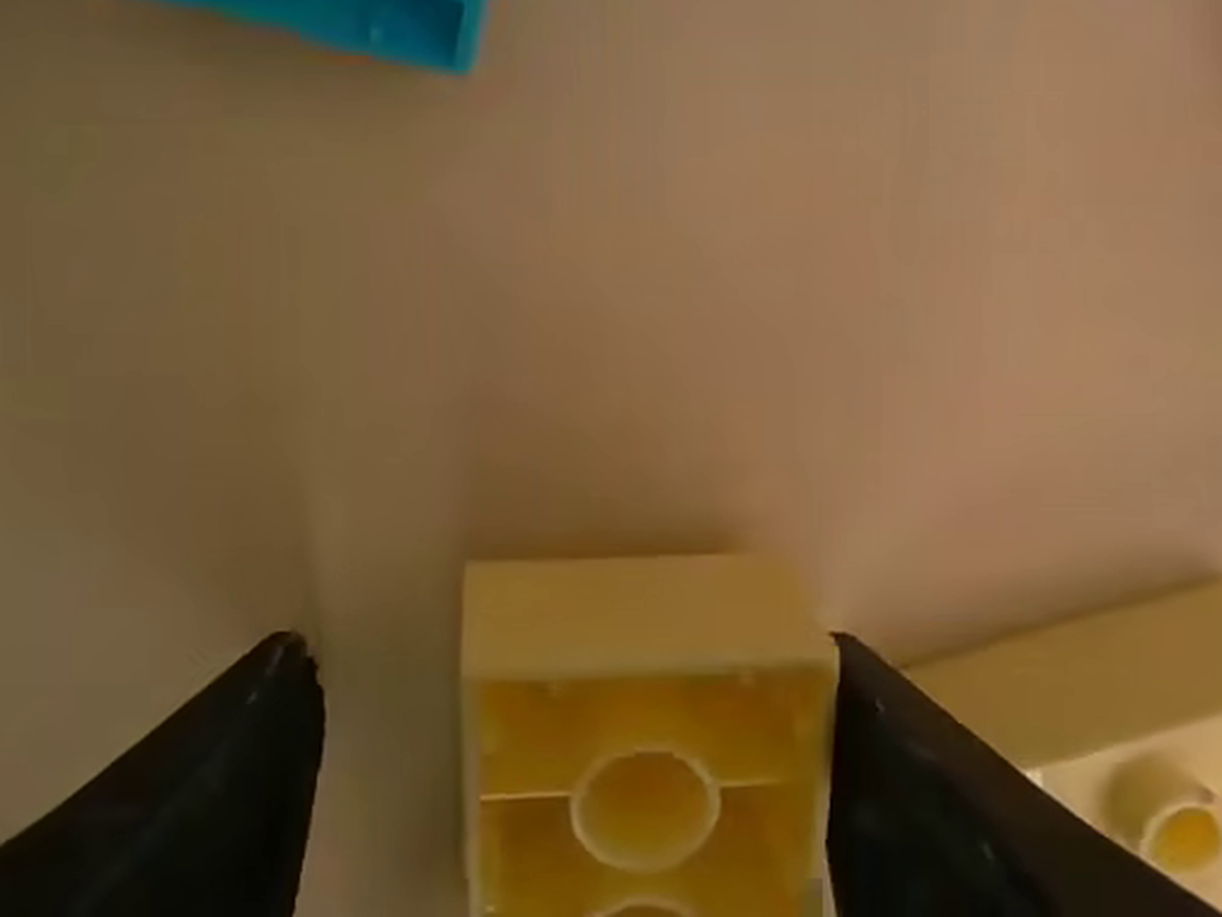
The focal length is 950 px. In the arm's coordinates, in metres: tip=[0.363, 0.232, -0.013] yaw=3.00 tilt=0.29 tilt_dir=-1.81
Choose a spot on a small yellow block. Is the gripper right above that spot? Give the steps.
Small yellow block: at (640, 618)
Where the gripper would land: (558, 688)
Gap right in the picture ≈ 0.008 m
Gap up in the picture ≈ 0.009 m
Picture right, in the arm's axes = (cos(yaw), sin(yaw)) = (cos(3.00), sin(3.00)) = (-0.990, 0.141)
Picture up, in the arm's axes = (-sin(yaw), cos(yaw)) = (-0.141, -0.990)
Move = gap right * picture right + gap up * picture up = 0.008 * (-0.990, 0.141) + 0.009 * (-0.141, -0.990) = (-0.009, -0.008) m
Goal = tip + move = (0.363, 0.232) + (-0.009, -0.008) = (0.354, 0.224) m
Distance to move = sqrt((-0.009)^2 + (-0.008)^2) = 0.012 m
Lined up (within 0.02 m)? 0.012 < 0.02, so yes
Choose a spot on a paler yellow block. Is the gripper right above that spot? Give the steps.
Paler yellow block: at (1126, 678)
Where the gripper would land: (558, 688)
Gap right in the picture ≈ 0.060 m
Gap up in the picture ≈ -0.002 m
Picture right, in the arm's axes = (cos(yaw), sin(yaw)) = (cos(3.00), sin(3.00)) = (-0.990, 0.141)
Picture up, in the arm's axes = (-sin(yaw), cos(yaw)) = (-0.141, -0.990)
Move = gap right * picture right + gap up * picture up = 0.060 * (-0.990, 0.141) + (-0.002) * (-0.141, -0.990) = (-0.059, 0.010) m
Goal = tip + move = (0.363, 0.232) + (-0.059, 0.010) = (0.304, 0.242) m
Distance to move = sqrt((-0.059)^2 + 0.010^2) = 0.060 m
Lined up (within 0.02 m)? 0.060 >= 0.02, so no
